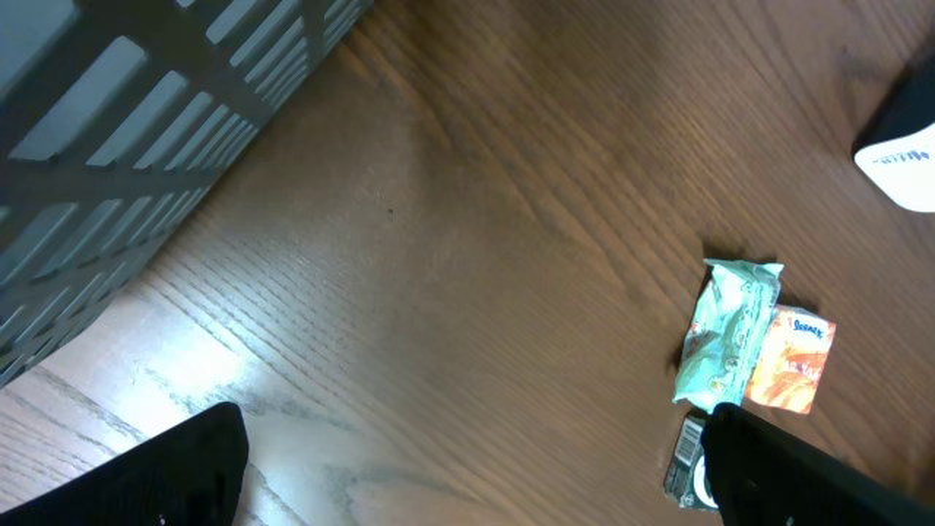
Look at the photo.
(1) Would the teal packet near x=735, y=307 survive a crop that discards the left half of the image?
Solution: yes
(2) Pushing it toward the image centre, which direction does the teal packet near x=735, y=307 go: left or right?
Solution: left
